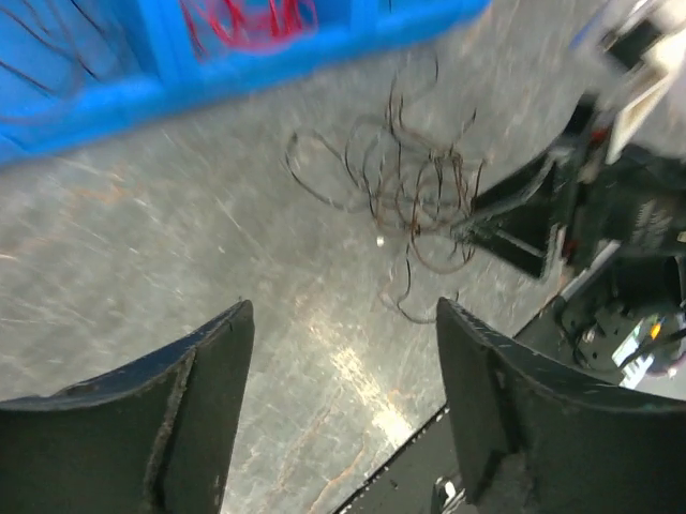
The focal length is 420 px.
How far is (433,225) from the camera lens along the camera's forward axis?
0.396 meters

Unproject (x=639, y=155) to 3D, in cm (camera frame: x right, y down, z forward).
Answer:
(17.0, -6.0, 24.4)

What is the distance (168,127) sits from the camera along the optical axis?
0.335m

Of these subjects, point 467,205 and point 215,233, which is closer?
point 215,233

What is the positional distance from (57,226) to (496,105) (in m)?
0.420

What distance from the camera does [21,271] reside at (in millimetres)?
287

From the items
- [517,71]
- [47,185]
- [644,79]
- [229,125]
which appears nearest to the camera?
[644,79]

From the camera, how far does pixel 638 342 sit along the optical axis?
450 mm

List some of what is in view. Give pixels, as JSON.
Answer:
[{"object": "cables", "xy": [413, 193]}]

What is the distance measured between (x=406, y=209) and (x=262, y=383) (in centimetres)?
19.8

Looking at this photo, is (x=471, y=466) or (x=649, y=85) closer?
(x=471, y=466)

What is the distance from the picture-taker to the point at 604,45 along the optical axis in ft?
0.675

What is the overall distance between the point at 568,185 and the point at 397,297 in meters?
0.176

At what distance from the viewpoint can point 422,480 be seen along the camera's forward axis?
1.141 feet

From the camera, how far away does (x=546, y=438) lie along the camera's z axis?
67 mm

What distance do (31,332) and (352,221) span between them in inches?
9.82

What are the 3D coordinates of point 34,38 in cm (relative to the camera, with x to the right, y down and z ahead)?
(-23.6, -16.5, 31.3)

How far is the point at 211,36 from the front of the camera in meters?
0.353
